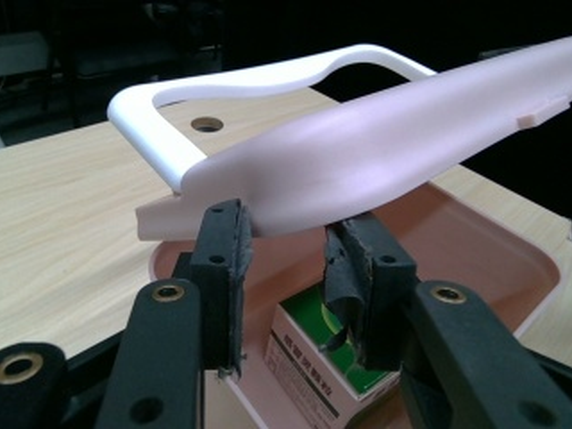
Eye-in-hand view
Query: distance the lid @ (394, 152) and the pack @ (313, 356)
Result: about 0.172m
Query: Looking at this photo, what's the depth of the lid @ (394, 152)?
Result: about 0.102m
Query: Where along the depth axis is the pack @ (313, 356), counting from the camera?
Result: about 0.240m
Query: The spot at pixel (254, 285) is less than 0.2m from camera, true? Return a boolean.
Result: false
